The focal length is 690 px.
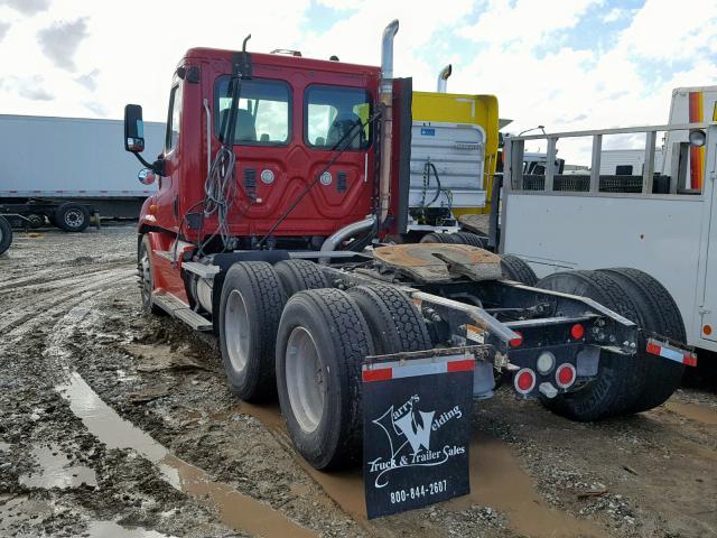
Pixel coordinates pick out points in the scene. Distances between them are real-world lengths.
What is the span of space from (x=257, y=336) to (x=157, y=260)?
3.25m

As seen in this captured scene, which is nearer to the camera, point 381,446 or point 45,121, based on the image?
point 381,446

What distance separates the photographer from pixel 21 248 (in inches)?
728

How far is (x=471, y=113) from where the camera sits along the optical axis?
10.2 m

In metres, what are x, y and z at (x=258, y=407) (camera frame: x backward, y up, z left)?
(-5.14, -1.04, 0.75)

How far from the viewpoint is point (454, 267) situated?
484 centimetres

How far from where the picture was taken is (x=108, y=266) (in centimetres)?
1480

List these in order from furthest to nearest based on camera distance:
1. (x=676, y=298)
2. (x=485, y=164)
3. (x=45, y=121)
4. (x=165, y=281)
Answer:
1. (x=45, y=121)
2. (x=485, y=164)
3. (x=165, y=281)
4. (x=676, y=298)

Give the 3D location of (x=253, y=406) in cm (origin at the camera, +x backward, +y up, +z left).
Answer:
(-516, -103, 79)

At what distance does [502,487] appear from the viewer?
3.75m

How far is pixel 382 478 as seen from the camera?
3184 mm

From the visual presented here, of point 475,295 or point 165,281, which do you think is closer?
point 475,295

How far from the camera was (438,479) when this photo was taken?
10.9ft

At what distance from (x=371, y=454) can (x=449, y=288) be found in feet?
6.77

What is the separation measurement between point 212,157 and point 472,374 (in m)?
3.80

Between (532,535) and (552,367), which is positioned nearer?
(532,535)

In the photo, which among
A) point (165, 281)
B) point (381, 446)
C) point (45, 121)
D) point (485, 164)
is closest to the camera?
point (381, 446)

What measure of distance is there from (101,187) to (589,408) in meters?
23.6

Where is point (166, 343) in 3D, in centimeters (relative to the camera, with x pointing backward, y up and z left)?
(-721, -78, 202)

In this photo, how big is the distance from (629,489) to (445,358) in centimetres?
135

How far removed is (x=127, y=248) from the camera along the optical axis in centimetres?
1891

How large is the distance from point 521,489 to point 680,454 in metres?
1.26

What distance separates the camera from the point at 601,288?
457 centimetres
